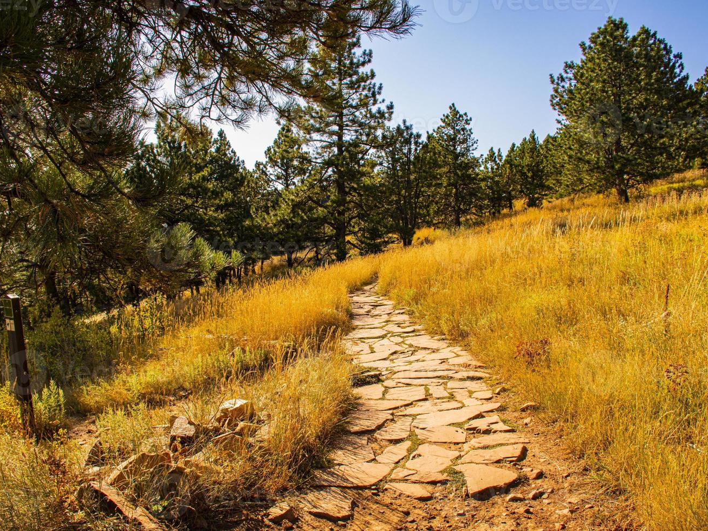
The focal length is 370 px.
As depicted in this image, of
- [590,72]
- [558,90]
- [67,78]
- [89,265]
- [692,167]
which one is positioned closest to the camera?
[67,78]

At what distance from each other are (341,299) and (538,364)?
4.35 meters

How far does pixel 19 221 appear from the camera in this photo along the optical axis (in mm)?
2627

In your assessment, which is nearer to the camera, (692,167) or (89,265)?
(89,265)

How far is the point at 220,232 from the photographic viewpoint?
15.9 meters

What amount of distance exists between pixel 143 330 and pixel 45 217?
3834 mm

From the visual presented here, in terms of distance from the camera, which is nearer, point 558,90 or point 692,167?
point 692,167

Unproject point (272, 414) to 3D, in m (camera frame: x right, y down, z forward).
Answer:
(-0.56, 1.03, 2.57)

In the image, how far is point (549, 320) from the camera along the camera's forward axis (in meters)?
3.88

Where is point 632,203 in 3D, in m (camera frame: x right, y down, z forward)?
(9.79, -2.19, 13.34)

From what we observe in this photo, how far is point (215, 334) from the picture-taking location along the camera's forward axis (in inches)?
204

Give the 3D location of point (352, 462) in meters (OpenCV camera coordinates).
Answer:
(-0.01, 1.30, 2.48)

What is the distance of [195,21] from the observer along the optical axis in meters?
2.94

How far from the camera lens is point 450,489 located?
7.12 ft

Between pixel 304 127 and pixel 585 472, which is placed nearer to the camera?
pixel 585 472

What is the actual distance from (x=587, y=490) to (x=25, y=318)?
10.1 m

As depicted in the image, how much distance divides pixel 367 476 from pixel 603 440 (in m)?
1.42

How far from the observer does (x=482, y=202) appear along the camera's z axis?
2151cm

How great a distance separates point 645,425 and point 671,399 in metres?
0.32

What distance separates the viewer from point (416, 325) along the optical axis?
6061 mm

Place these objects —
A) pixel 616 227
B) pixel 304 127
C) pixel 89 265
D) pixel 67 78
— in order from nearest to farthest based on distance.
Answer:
pixel 67 78, pixel 89 265, pixel 304 127, pixel 616 227

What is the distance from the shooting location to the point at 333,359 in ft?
11.9

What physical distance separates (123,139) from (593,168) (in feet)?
50.3
